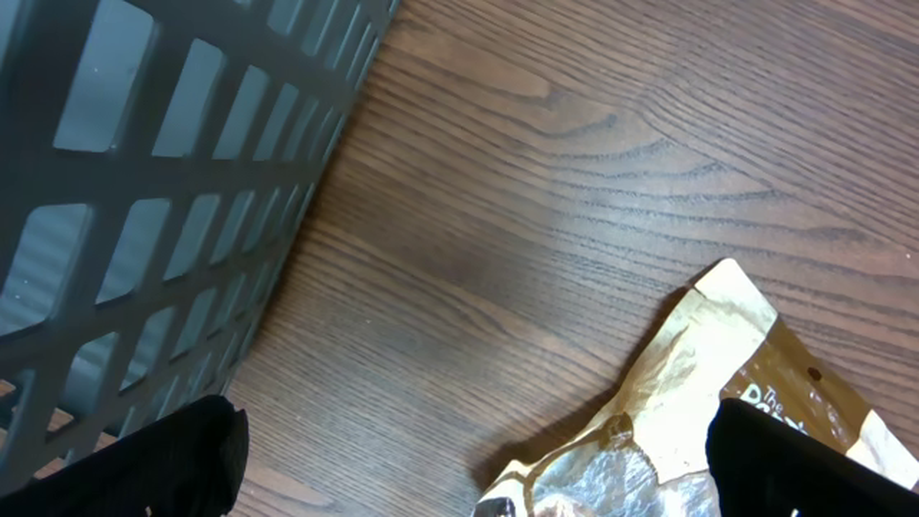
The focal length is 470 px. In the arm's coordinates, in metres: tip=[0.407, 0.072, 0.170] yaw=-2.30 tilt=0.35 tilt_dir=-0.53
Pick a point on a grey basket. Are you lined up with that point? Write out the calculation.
Grey basket: at (145, 173)
Spot straight below the gripper: (481, 283)
Error right in the picture ≈ -0.066 m
Error up in the picture ≈ 0.051 m
Picture right, in the arm's axes = (cos(yaw), sin(yaw)) = (cos(-2.30), sin(-2.30)) = (-0.666, -0.746)
Picture up, in the arm's axes = (-sin(yaw), cos(yaw)) = (0.746, -0.666)
Move = error right × picture right + error up × picture up = -0.066 × (-0.666, -0.746) + 0.051 × (0.746, -0.666) = (0.082, 0.015) m
Target = tip + move = (0.407, 0.072) + (0.082, 0.015) = (0.489, 0.087) m
Length of the move = √(0.082² + 0.015²) = 0.083 m
Lined up (within 0.02 m)? 0.083 ≥ 0.02, so no
